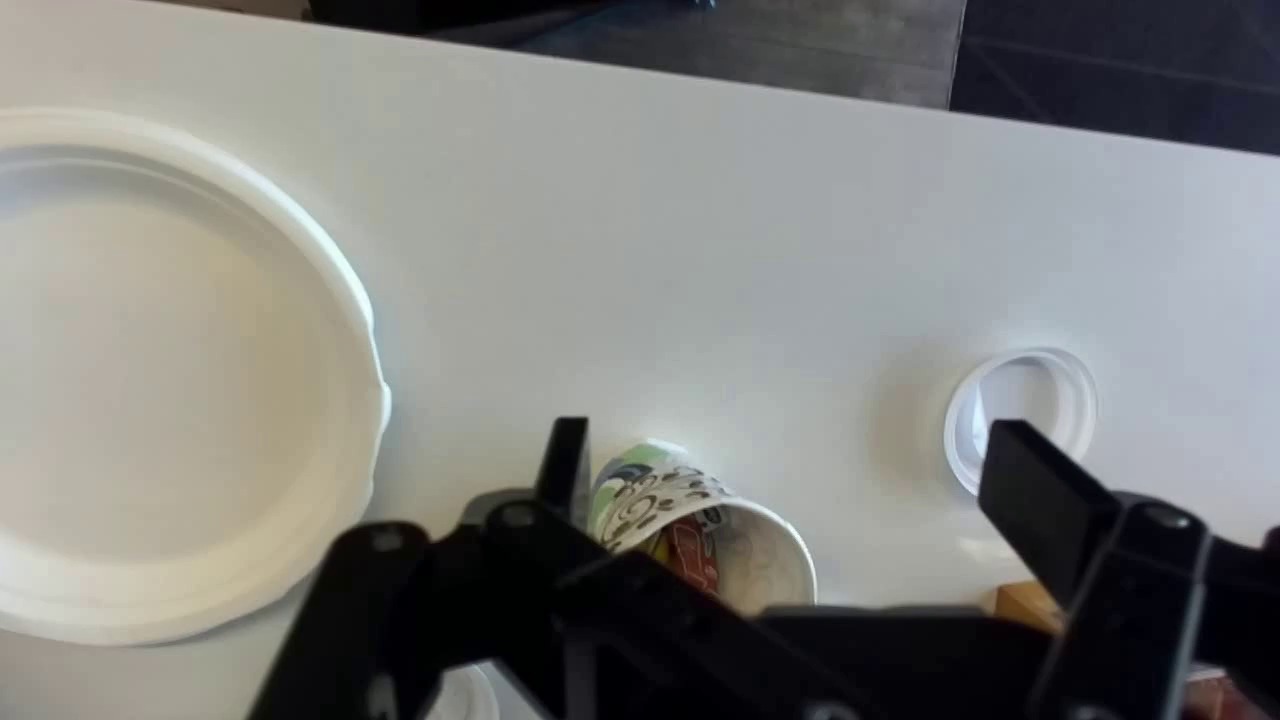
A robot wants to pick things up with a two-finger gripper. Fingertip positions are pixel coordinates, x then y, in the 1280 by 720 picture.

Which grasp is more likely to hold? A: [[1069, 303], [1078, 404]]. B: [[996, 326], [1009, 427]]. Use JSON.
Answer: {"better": "B", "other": "finger_hits_object"}

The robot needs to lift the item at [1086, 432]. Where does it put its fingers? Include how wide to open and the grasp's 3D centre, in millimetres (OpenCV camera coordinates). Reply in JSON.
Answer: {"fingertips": [[1005, 326], [1016, 429]], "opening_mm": 60, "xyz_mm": [201, 9, 405]}

